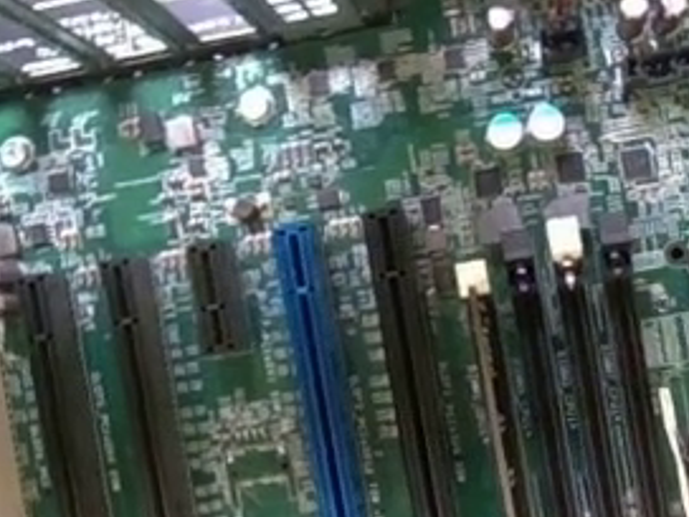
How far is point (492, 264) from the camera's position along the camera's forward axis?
0.730 ft

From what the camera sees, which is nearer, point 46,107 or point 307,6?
point 307,6

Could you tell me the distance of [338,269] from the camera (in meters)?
0.23

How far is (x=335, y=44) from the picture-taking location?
23.6 centimetres

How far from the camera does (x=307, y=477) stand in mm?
230

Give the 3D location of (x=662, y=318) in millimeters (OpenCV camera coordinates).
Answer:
(71, 13, 216)

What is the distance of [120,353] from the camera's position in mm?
230

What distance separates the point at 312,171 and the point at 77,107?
0.06 m

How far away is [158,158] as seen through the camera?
0.796 feet

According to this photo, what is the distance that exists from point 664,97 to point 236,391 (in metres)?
0.12

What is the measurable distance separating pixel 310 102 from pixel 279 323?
0.168 feet

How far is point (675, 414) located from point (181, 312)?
11.6cm

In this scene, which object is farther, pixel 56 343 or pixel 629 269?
pixel 56 343

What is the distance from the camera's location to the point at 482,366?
21.9 cm

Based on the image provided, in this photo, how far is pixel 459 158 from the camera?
228 millimetres

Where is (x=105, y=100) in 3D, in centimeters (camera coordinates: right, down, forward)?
(-5.5, -3.6, 24.6)

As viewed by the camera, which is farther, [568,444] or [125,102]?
[125,102]

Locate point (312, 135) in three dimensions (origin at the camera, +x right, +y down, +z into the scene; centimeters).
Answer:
(-0.7, -2.8, 23.6)

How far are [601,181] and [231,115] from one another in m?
0.09

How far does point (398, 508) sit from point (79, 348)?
8.4 cm

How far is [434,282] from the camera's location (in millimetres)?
227
